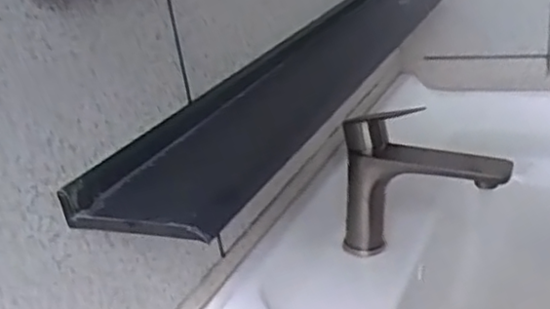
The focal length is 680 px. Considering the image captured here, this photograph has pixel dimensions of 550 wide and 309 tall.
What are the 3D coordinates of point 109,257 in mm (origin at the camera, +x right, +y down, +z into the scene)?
(-111, 70, 458)

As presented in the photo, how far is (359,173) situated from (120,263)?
310 millimetres

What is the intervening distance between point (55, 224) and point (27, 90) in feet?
0.265

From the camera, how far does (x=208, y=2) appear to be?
0.560 metres

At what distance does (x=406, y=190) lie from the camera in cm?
87.8

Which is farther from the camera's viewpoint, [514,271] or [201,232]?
[514,271]

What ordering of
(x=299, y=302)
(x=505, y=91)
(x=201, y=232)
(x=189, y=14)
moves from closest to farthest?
(x=201, y=232) → (x=189, y=14) → (x=299, y=302) → (x=505, y=91)

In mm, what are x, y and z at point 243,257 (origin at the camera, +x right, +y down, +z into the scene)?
(-29, 95, 623)

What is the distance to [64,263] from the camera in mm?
420

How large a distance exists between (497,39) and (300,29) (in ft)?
1.336

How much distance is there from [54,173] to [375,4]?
0.567 m

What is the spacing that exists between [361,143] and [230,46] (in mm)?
174

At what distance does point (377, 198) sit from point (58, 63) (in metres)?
0.398

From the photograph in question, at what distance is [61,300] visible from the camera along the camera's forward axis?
418 millimetres

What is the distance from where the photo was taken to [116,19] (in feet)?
1.500

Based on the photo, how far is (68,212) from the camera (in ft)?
1.357

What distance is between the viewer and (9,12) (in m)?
0.377

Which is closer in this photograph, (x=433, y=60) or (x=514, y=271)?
(x=514, y=271)

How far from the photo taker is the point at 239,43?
611 millimetres

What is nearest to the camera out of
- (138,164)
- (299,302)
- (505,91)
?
(138,164)

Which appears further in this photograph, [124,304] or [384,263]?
[384,263]

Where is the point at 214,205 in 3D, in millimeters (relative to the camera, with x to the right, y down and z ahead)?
(-37, 31, 419)

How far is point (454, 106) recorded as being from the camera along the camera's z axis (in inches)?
40.49
